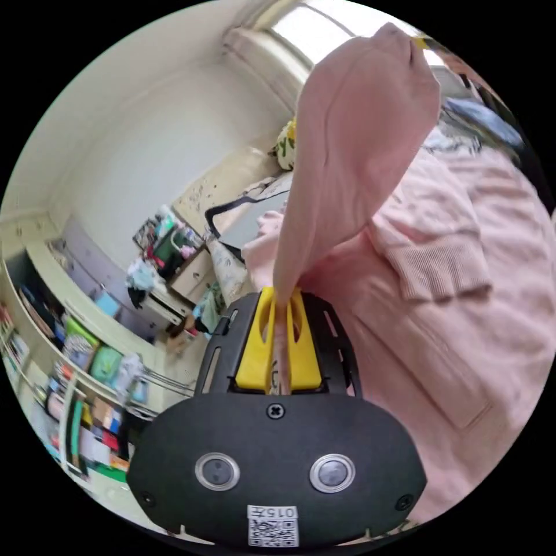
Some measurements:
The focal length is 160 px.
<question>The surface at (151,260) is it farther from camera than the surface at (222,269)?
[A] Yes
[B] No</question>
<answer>A</answer>
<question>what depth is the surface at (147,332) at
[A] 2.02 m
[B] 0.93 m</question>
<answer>A</answer>
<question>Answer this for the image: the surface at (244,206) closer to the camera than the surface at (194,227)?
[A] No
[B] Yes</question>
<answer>B</answer>
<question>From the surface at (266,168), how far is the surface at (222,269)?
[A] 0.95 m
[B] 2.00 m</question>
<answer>B</answer>
